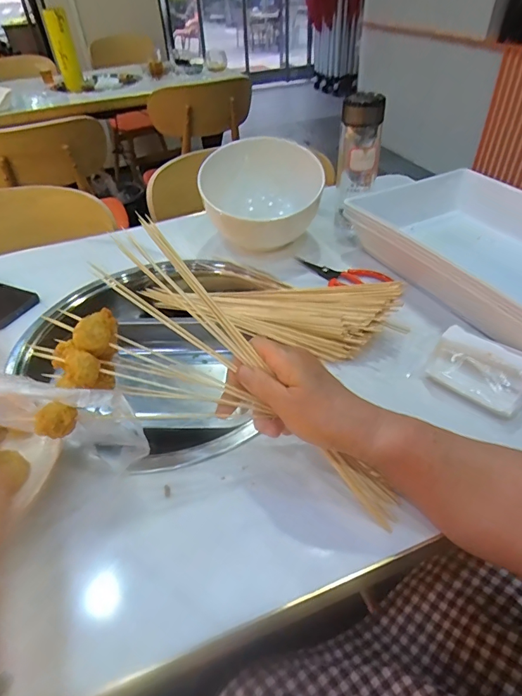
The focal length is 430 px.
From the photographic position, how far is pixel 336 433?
32.8 cm

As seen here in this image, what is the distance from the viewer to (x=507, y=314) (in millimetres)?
468

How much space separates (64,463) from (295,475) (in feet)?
0.731

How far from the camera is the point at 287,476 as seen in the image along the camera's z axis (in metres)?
0.407

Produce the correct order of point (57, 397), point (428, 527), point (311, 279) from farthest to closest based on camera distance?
point (311, 279)
point (428, 527)
point (57, 397)

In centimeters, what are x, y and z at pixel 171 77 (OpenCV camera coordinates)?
(-39.6, -119.7, 188.9)

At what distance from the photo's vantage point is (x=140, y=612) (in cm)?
33.0

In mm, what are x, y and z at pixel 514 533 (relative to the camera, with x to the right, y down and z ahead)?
(189, 138, 318)

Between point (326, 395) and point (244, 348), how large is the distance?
90 mm

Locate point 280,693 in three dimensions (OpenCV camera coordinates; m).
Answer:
(0.022, 0.378, 0.468)

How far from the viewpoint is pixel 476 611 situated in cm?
50.9

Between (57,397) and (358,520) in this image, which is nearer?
(57,397)

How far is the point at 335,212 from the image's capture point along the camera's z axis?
2.432ft

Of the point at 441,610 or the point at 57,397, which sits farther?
the point at 441,610

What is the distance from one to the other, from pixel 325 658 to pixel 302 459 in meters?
0.315

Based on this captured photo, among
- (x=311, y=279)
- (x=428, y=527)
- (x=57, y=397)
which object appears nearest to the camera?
(x=57, y=397)

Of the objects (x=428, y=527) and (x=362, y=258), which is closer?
(x=428, y=527)

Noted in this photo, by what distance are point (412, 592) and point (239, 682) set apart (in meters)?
0.252

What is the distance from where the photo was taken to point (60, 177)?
1240mm

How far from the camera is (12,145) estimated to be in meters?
1.156

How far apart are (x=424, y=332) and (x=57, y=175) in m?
1.155

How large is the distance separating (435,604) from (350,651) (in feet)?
0.417

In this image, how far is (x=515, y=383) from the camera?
443mm
